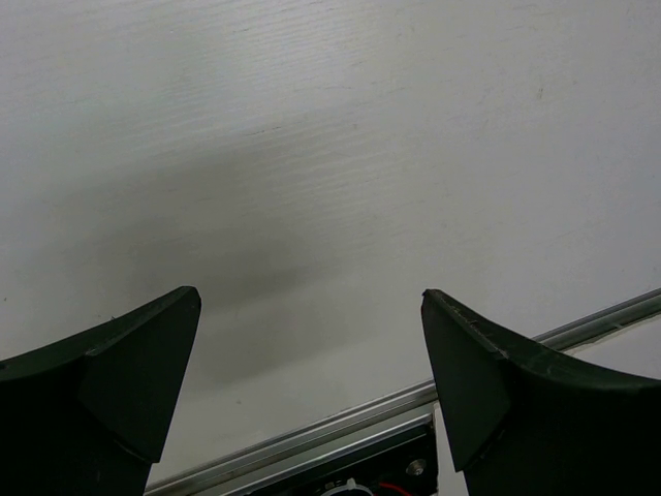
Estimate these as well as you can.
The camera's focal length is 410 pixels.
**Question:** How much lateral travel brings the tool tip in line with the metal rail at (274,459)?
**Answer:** Left by 32 mm

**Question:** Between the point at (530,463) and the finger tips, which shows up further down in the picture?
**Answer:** The point at (530,463)

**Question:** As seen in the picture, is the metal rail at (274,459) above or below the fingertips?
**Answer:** Below

